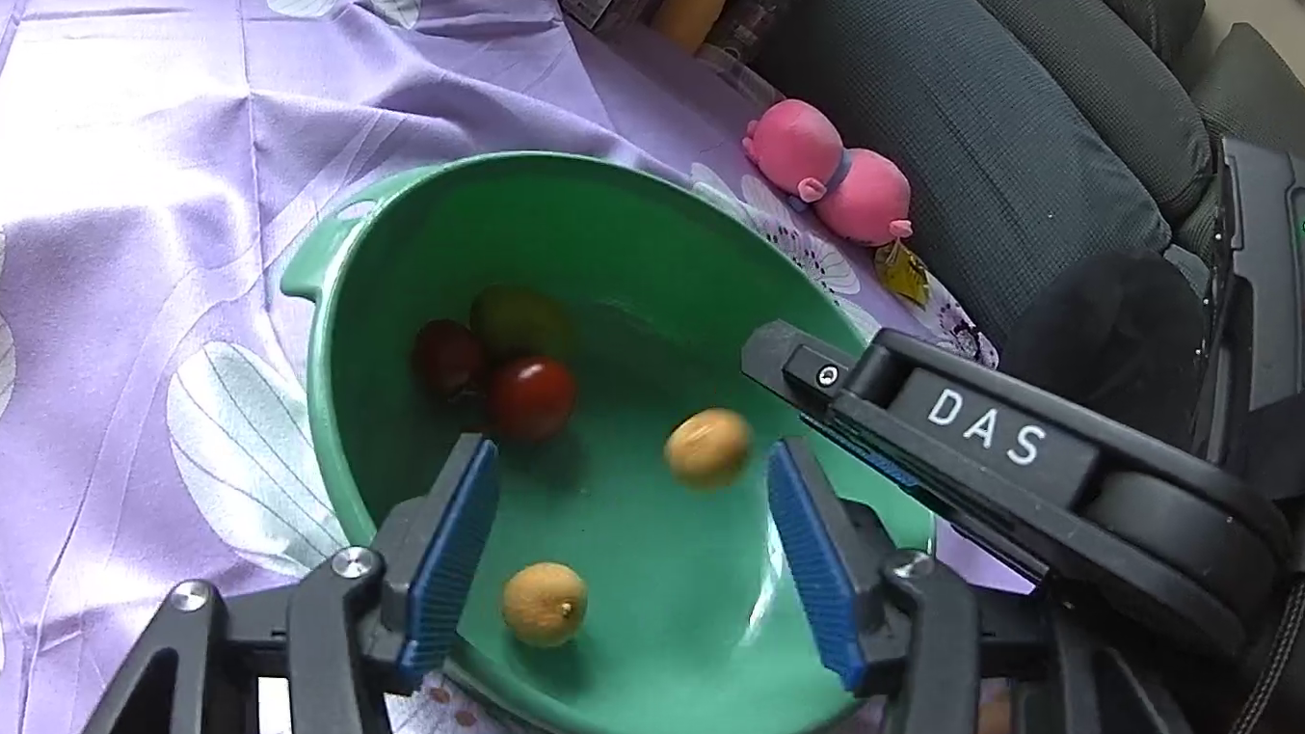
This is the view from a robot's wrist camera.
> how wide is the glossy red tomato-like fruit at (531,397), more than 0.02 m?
Yes
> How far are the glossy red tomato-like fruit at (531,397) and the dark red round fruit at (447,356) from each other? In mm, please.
33 mm
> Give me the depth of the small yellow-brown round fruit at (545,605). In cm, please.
14.5 cm
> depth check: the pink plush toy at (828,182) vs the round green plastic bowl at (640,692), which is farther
The pink plush toy
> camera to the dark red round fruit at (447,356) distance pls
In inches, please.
7.8 in
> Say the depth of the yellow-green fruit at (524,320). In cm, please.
22.2 cm
